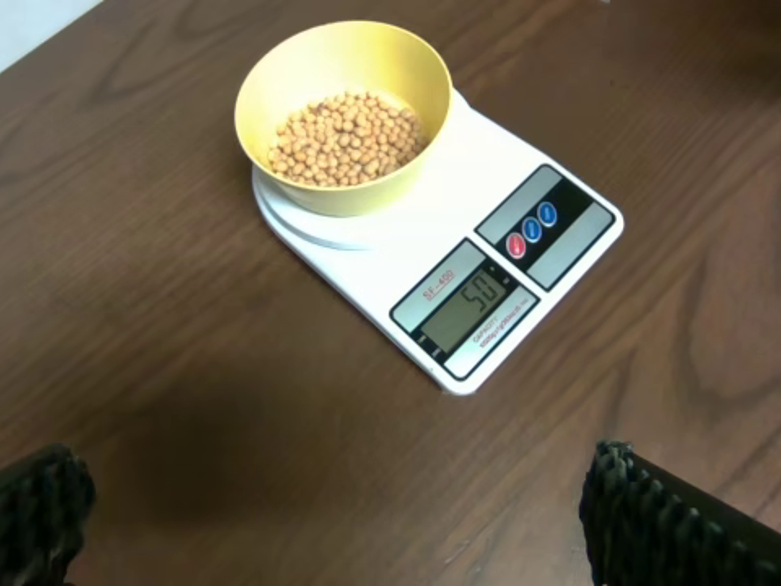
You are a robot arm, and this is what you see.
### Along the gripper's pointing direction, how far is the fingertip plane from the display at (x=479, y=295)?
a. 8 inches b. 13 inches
a

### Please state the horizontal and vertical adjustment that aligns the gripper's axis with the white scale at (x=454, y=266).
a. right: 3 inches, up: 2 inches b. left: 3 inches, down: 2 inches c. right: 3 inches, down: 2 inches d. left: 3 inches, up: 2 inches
c

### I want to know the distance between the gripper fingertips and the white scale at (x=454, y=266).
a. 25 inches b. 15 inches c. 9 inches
c

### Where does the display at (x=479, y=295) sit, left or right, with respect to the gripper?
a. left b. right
b

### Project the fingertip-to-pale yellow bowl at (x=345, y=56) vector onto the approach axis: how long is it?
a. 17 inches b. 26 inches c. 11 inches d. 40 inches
c

